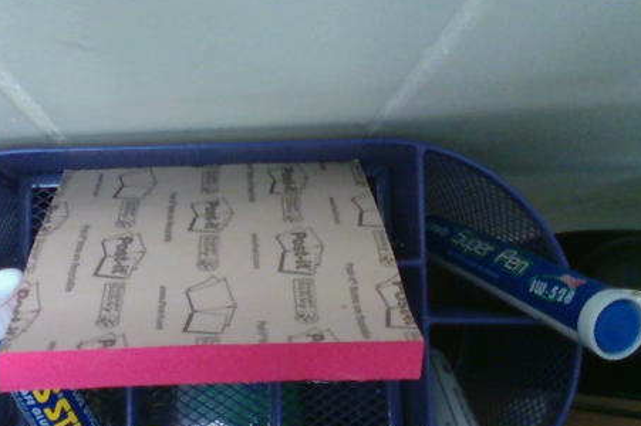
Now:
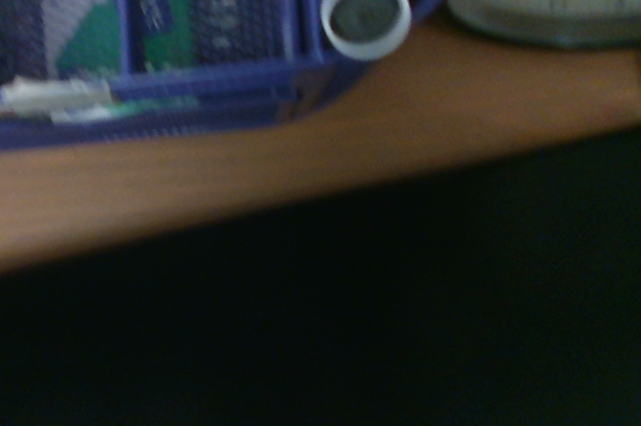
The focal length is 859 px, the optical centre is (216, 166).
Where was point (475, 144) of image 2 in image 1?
out of view
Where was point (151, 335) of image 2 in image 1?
out of view
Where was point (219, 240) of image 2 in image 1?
out of view
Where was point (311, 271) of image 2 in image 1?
out of view
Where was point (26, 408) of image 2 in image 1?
out of view
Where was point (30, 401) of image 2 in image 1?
out of view
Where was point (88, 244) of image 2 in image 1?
out of view
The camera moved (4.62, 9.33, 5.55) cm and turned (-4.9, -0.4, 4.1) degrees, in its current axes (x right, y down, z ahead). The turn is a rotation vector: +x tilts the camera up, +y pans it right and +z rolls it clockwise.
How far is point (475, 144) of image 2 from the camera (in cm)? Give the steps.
In image 1: out of view, so can't triangulate
Depth by eye ~ 28.0 cm
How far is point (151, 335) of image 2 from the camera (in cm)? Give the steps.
In image 1: out of view, so can't triangulate
Depth by eye ~ 26.0 cm
